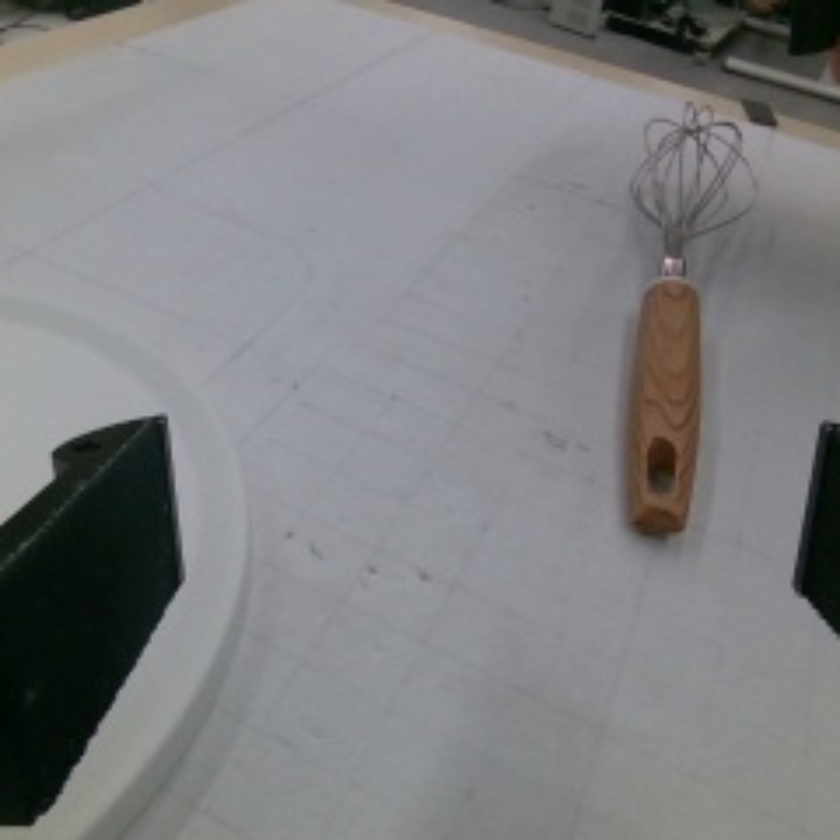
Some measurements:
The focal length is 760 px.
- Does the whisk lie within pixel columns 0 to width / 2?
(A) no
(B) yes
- (A)
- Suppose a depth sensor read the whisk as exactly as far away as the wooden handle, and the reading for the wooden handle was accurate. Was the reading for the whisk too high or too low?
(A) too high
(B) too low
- (B)
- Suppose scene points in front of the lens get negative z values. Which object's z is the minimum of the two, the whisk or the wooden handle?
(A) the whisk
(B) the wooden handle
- (A)
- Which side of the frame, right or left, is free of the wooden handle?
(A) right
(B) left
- (B)
